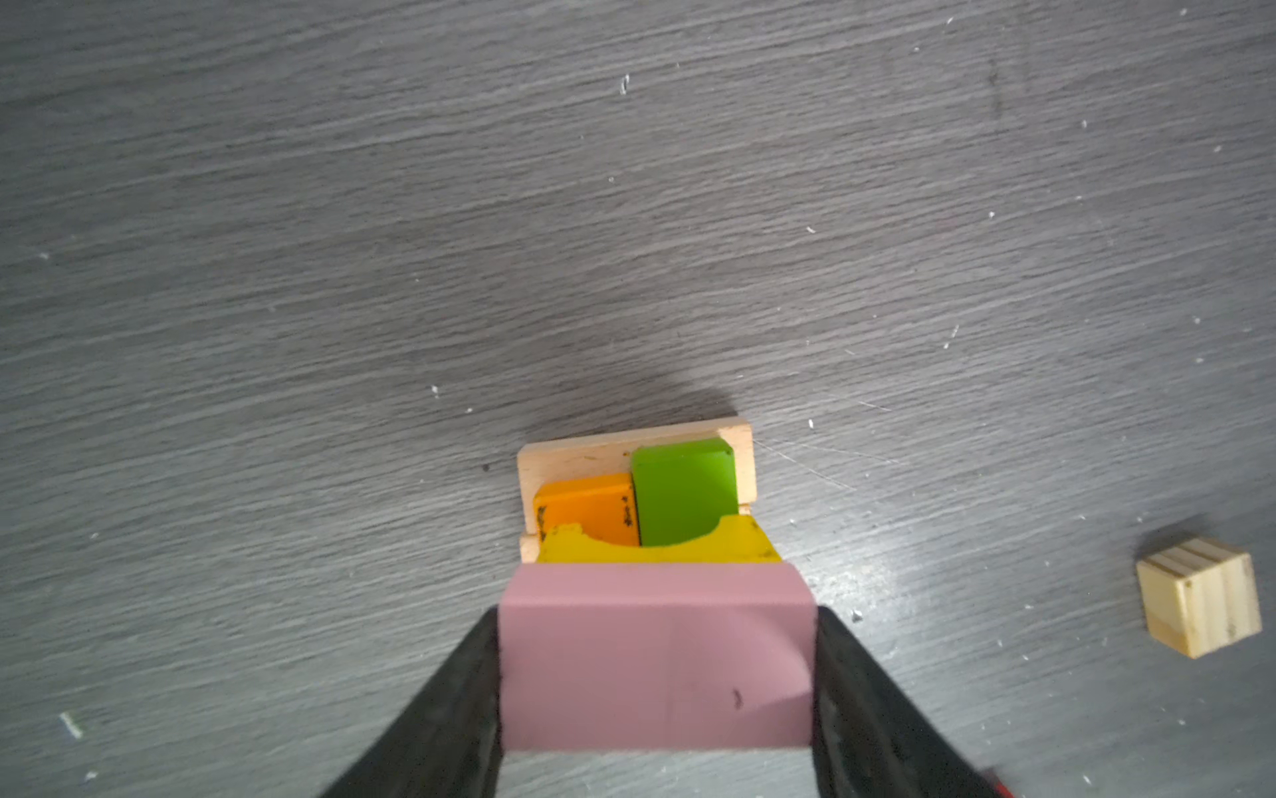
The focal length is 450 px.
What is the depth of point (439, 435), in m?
0.148
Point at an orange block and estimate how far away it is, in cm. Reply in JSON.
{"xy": [583, 507], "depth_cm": 12.6}
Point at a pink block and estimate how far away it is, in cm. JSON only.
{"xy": [656, 664], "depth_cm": 8.0}
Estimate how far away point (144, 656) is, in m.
0.147
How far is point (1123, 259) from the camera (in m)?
0.161
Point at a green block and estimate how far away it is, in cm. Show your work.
Pixel: (683, 491)
Opposite edges: (636, 498), (736, 485)
Size in the image = sqrt((736 - 636)^2 + (498 - 485)^2) = 101 px
Physical size: about 2.9 cm
Distance from the camera = focal length * physical size / size in the image = 450 * 2.9 / 101 = 12.9 cm
